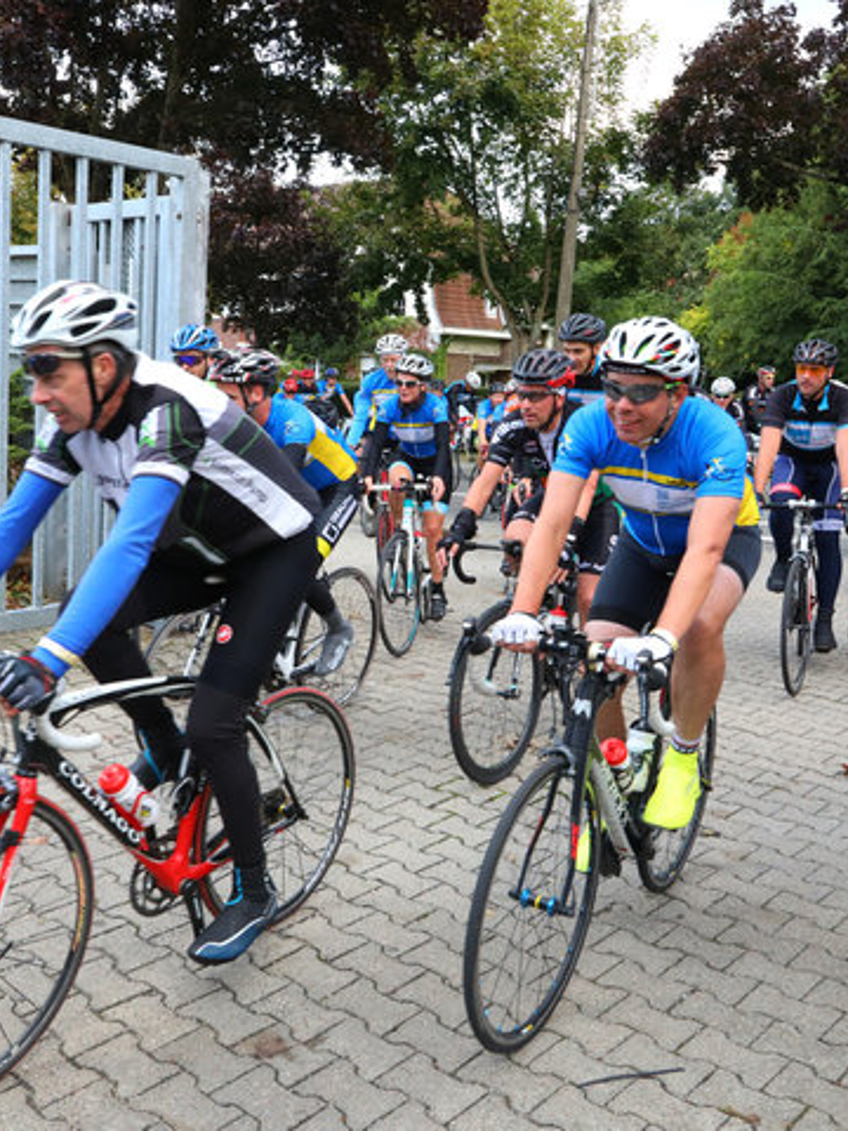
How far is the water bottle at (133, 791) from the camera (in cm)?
316.1
